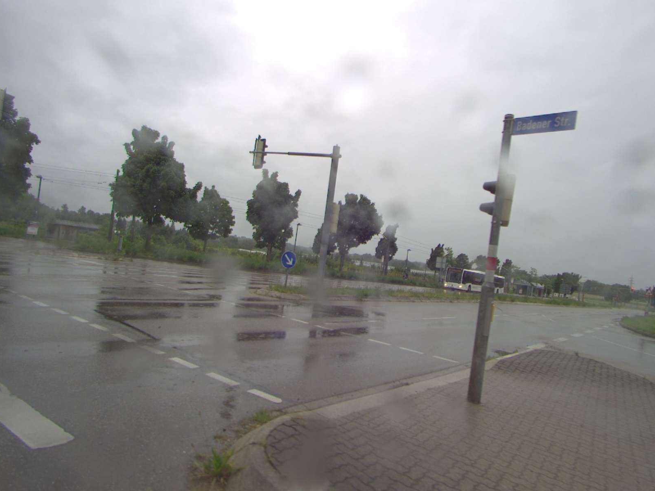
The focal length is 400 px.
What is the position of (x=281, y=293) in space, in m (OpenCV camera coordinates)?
(-1.53, 1.59, 13.76)

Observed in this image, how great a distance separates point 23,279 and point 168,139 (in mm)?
25210

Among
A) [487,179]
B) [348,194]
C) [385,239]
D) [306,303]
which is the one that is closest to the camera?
[487,179]

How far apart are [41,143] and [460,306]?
31.6 meters

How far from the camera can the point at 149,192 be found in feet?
101

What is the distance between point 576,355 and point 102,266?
676 inches

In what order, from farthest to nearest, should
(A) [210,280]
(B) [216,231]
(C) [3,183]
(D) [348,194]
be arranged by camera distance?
(B) [216,231], (D) [348,194], (C) [3,183], (A) [210,280]

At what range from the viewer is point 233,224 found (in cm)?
5248

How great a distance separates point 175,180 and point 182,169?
2.83 meters

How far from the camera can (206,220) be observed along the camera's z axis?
170 ft

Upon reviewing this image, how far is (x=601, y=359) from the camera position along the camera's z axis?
9709 mm

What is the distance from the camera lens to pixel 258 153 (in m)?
18.7

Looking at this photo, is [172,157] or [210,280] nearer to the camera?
[210,280]

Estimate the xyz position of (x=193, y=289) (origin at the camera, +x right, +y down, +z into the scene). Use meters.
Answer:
(-4.23, 1.34, 13.09)

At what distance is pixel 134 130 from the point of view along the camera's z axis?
33.0 m

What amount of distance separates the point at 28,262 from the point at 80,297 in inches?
302

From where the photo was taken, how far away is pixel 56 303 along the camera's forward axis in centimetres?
782

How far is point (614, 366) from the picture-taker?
29.4 ft

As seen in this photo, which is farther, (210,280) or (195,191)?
(195,191)

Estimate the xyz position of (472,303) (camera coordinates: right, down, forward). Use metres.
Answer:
(8.55, 3.28, 23.25)

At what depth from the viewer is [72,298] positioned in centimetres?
859

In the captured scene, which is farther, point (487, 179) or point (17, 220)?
point (17, 220)

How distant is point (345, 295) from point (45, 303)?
989cm
